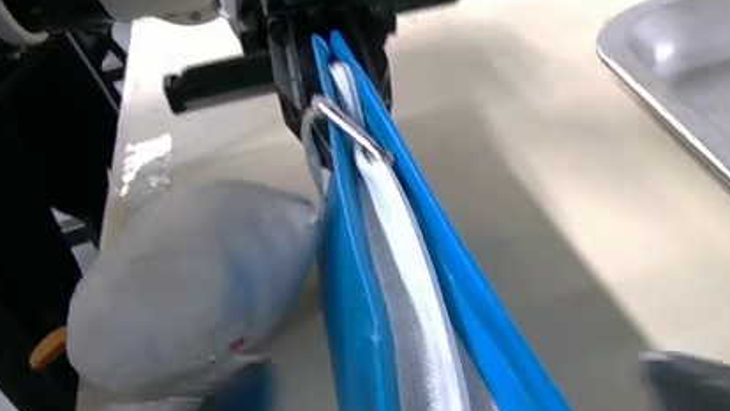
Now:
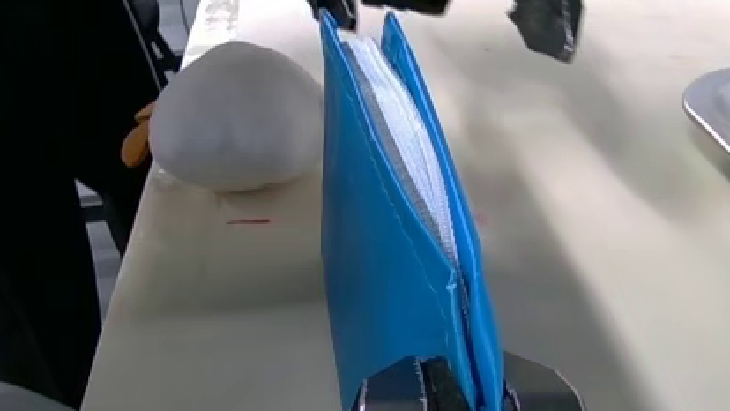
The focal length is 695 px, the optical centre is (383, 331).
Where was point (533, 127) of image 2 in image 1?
[458, 98]
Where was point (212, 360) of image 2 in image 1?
out of view
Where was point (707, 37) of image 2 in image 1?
out of view
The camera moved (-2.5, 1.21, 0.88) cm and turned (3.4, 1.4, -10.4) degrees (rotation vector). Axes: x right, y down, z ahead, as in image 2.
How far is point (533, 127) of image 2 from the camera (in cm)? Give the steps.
Match in image 1: (458, 98)
Lens distortion: small
Corrected for the turn = (458, 98) rotated by (-3.4, -1.4, 10.4) degrees = (476, 159)
Parallax in x = 476 - 533 = -57 px
Pixels from centre = 476 - 383 = 93 px
Depth = (focal length · move right - pixels from centre · move ahead) / parallax = (695 · (-2.5) - 93 · 0.88) / (-57) = (-1737.5 - 81.84) / (-57) = -1819.34 / (-57) = 31.9 cm
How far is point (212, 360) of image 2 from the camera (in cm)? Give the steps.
Match in image 1: out of view, so can't triangulate
Depth by eye ≈ 21.0 cm
